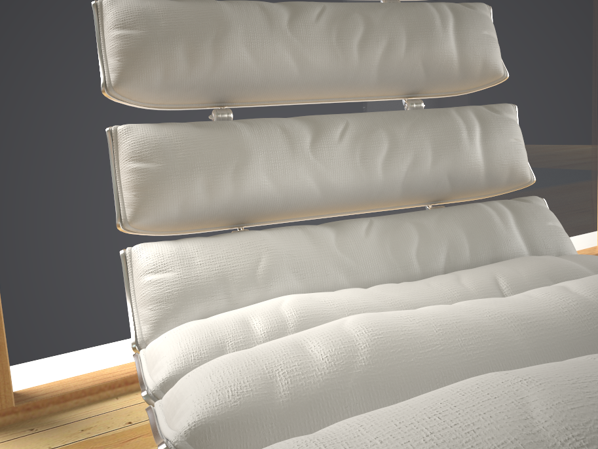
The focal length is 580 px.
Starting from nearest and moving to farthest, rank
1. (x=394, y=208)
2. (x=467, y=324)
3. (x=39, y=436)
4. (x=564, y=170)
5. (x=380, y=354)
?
(x=380, y=354) < (x=467, y=324) < (x=394, y=208) < (x=39, y=436) < (x=564, y=170)

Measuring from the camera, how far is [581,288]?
1.47ft

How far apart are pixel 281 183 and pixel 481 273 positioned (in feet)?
0.79

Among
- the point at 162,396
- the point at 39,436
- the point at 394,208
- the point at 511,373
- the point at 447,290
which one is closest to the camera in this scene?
the point at 511,373

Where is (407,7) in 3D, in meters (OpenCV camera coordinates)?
(0.15, -0.29, 0.77)

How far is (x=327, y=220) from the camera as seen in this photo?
4.51ft

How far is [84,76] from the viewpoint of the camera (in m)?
1.07

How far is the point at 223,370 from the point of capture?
1.15ft

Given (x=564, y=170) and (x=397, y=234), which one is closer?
(x=397, y=234)

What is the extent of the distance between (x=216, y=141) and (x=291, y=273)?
0.57 ft

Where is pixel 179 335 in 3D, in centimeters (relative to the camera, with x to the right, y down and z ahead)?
(-10, 9, 50)

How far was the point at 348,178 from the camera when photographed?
699mm

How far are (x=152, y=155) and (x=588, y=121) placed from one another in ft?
5.29

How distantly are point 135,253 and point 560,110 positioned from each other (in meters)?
1.53

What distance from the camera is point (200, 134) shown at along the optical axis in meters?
0.65

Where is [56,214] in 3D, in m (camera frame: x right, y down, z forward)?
(-0.45, -0.02, 1.08)

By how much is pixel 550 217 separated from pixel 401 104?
758mm

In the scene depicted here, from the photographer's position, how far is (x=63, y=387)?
3.69ft

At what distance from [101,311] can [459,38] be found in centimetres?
82

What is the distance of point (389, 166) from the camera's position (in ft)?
2.34

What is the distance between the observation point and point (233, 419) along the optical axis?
0.32 meters

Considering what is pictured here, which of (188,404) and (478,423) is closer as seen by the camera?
(478,423)

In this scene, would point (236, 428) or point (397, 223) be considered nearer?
point (236, 428)
